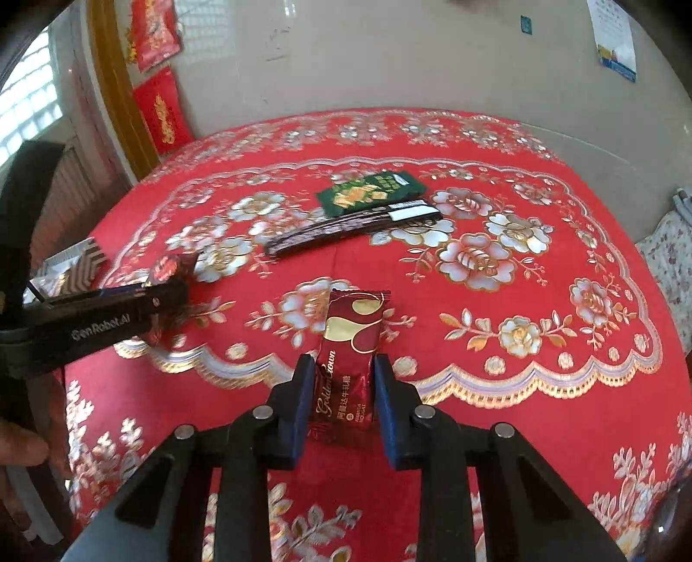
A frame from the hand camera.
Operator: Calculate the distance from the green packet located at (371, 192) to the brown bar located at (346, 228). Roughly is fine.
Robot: Straight line: 5cm.
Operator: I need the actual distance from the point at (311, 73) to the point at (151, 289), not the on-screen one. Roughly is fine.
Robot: I get 57cm.
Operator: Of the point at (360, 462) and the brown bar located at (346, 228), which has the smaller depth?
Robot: That's the point at (360, 462).
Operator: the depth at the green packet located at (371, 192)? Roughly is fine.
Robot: The camera is 22cm from the green packet located at (371, 192).
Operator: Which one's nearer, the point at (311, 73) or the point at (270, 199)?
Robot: The point at (270, 199) is nearer.
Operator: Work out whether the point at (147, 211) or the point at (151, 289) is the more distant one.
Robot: It would be the point at (147, 211).
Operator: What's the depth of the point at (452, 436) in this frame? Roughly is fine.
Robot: The camera is 6cm from the point at (452, 436).
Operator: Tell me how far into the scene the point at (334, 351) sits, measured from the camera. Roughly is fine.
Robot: Depth: 12cm.
